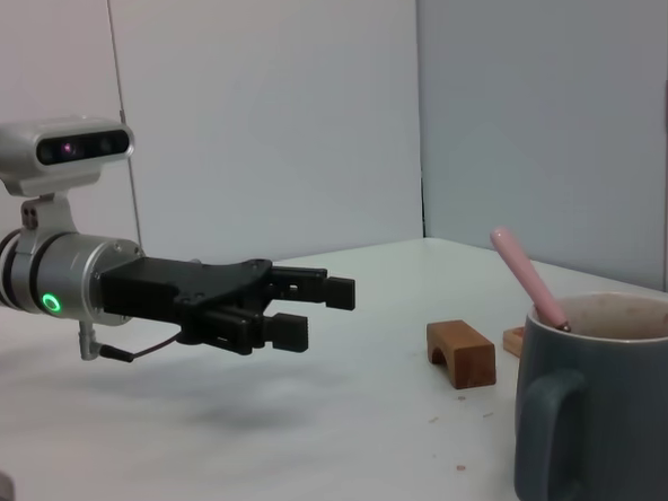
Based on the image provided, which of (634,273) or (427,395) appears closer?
(427,395)

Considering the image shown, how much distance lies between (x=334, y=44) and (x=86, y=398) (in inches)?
23.09

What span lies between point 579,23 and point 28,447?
637mm

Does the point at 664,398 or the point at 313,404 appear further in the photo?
the point at 313,404

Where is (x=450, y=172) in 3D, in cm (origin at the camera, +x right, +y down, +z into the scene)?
(16.1, -10.8, 93.9)

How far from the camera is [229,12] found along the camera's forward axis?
0.85 metres

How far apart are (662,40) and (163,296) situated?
0.51 m

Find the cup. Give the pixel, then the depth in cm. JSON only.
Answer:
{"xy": [605, 406], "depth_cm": 29.6}

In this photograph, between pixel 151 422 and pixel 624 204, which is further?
pixel 624 204

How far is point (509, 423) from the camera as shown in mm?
413

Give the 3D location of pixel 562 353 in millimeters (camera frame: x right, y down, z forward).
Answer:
(103, 46, 307)

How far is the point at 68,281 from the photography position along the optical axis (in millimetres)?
441

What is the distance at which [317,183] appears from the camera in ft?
3.05

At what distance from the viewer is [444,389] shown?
1.538 ft

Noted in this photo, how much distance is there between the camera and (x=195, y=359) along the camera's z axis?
0.56 meters

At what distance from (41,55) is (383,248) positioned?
486mm

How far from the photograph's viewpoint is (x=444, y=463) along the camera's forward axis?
37.3 centimetres

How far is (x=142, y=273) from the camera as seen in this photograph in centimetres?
43.9
